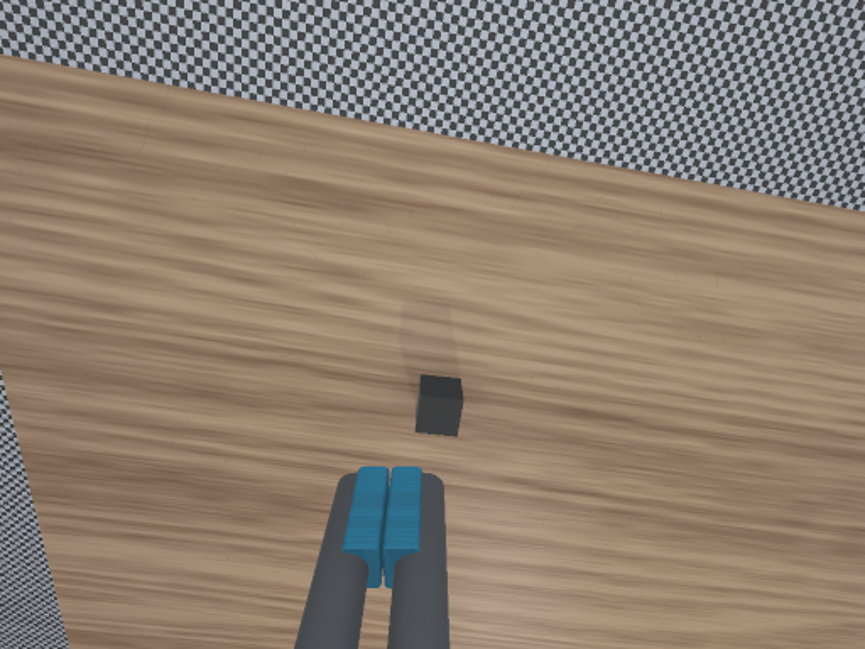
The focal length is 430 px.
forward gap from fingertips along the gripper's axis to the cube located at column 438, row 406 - 13.4 cm
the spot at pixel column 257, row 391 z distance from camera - 28.7 cm
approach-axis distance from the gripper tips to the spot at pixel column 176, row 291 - 16.2 cm
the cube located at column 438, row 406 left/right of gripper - Right
